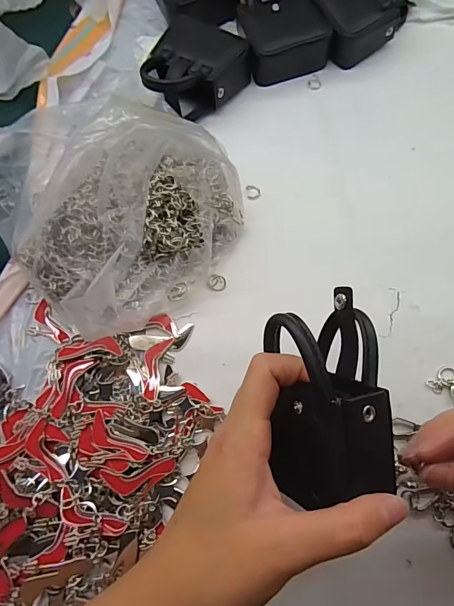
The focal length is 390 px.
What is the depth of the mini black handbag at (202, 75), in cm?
34.8
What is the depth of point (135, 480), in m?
0.25
